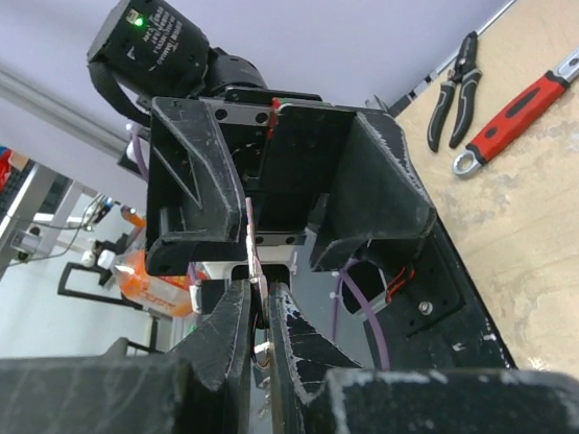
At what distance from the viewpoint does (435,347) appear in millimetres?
435

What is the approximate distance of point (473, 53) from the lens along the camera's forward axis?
58.0cm

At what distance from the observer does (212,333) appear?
93 mm

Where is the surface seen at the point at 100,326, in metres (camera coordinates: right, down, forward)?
(-1.218, 0.702, 2.854)

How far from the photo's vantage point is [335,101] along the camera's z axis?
712 mm

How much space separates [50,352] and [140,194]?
6.708 ft

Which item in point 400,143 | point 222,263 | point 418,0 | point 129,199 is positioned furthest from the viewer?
point 129,199

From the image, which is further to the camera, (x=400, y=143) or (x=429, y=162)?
(x=429, y=162)

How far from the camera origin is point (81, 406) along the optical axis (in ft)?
0.099

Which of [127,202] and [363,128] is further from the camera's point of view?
[127,202]

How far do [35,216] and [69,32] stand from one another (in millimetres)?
633

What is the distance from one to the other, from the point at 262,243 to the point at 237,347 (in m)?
0.177

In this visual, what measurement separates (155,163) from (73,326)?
2934 mm

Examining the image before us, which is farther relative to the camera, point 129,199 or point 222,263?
point 129,199

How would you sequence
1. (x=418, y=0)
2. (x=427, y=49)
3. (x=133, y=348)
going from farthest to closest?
(x=133, y=348) > (x=427, y=49) > (x=418, y=0)

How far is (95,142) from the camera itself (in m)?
0.674

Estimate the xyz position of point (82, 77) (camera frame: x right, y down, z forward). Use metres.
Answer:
(-0.298, -0.200, 0.635)

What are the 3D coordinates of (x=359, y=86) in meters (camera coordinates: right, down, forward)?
(0.106, -0.200, 0.698)

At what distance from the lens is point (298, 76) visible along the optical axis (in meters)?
0.676

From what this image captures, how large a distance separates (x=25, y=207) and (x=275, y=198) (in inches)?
38.90

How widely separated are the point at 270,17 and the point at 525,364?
0.508 meters

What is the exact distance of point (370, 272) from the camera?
0.543 m

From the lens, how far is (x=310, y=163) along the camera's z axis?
22.8 centimetres
